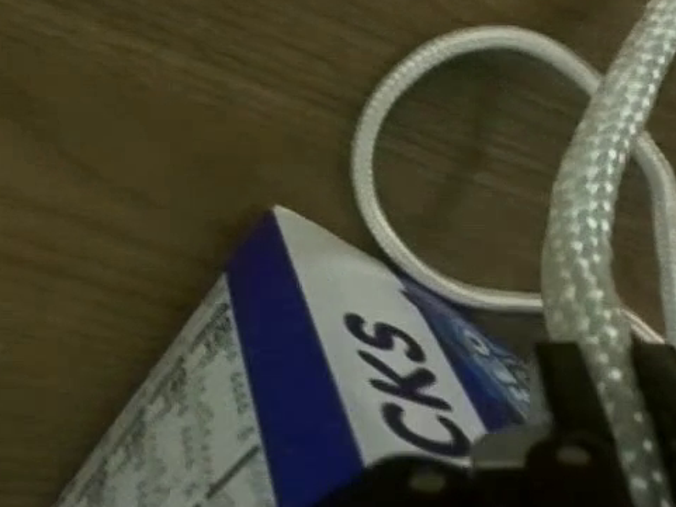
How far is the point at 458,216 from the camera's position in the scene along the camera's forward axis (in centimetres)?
31.4

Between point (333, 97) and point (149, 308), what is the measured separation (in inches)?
3.26

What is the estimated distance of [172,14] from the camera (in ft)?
0.874

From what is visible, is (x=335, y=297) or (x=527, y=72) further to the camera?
(x=527, y=72)

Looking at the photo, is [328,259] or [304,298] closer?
[304,298]

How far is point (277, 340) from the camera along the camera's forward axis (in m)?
0.243

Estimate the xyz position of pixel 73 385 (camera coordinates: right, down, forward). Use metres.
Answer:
(-0.079, 0.040, 0.315)

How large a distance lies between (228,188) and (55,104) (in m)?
0.051

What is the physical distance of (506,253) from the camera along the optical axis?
0.324 metres

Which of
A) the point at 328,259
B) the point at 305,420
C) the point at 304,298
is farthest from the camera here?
the point at 328,259

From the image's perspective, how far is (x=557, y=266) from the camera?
0.598 feet

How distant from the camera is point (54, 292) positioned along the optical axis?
299 millimetres

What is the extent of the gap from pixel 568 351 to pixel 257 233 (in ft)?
0.483

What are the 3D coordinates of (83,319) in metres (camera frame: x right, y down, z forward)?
(-0.073, 0.019, 0.305)

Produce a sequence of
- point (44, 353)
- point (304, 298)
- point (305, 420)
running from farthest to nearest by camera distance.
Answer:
point (44, 353), point (304, 298), point (305, 420)

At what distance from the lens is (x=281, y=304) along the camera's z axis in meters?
0.252

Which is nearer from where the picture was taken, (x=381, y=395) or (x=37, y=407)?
(x=381, y=395)

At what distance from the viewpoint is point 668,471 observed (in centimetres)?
14.2

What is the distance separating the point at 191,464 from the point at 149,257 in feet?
0.246

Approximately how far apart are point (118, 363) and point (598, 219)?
176 millimetres

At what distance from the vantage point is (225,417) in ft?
0.799

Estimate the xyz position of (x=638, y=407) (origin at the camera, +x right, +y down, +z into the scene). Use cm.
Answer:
(4.6, 2.4, 15.5)

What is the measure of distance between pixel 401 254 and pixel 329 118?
0.047 meters
